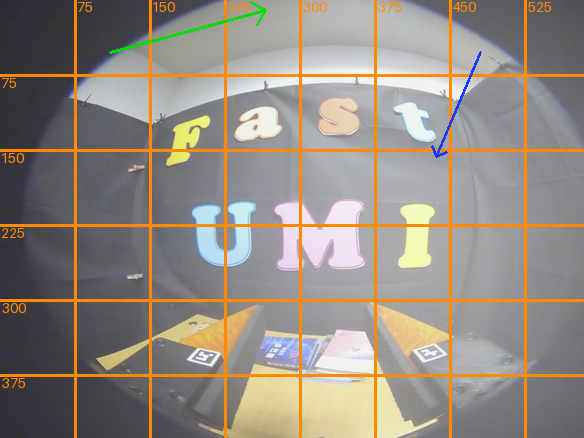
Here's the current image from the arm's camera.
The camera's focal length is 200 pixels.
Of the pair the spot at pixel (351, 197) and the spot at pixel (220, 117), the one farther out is the spot at pixel (220, 117).
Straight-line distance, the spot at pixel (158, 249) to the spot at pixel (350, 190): 1145 mm.
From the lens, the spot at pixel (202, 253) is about 931 mm away.
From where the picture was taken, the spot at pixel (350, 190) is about 806 mm away.
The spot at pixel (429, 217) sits 736 mm from the camera.
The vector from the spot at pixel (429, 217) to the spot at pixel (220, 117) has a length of 1239 mm.
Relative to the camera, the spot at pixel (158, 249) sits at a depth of 1021 mm.
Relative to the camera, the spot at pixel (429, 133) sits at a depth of 740 mm.
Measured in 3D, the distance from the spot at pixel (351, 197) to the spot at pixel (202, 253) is 776 mm.
